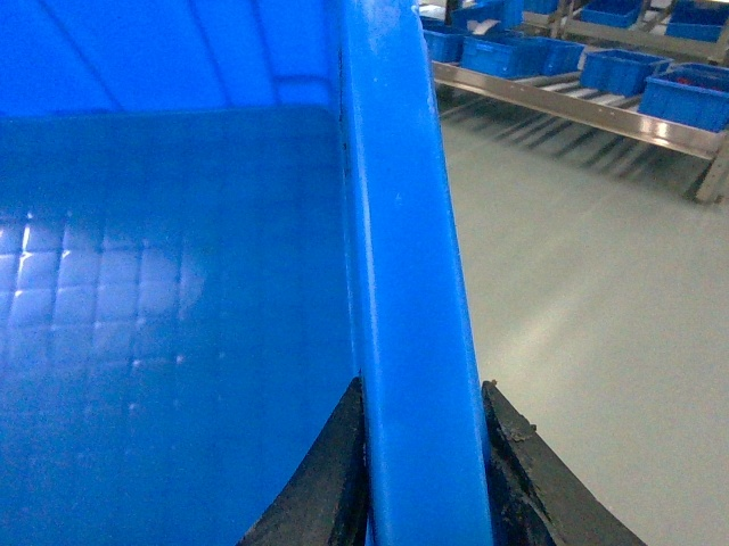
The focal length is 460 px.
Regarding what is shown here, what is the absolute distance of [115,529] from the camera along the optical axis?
0.200m

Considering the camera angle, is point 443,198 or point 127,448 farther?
point 127,448

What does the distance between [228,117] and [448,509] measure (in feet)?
0.860

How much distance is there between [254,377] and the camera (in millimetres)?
223

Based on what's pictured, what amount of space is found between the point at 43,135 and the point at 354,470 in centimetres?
30.7

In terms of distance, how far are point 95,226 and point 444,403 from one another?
253mm

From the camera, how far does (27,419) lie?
0.717 feet

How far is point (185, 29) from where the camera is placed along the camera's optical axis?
0.218 metres

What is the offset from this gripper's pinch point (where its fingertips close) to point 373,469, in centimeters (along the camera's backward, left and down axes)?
(3.2, 0.9, 0.5)

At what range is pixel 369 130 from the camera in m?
0.084

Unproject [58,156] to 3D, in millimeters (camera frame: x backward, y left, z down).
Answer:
(-271, 187, -75)

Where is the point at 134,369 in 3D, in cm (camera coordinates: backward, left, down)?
(-22.7, 11.9, 4.3)

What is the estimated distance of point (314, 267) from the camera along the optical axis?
24.2 centimetres

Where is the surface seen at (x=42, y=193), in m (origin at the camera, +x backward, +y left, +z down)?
(-0.262, 0.191, -0.051)

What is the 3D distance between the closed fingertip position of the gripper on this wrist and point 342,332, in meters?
0.129

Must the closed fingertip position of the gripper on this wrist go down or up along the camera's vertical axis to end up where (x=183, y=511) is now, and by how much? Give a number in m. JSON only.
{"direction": "down", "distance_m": 0.079}

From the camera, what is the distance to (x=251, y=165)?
0.263 metres

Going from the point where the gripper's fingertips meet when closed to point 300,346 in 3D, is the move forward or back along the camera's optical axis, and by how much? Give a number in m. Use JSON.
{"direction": "forward", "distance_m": 0.126}

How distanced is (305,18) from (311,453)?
0.684 ft

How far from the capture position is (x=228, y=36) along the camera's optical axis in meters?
0.223

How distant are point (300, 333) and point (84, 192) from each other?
155mm

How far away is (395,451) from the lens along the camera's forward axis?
0.069 meters

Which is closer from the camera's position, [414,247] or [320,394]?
[414,247]
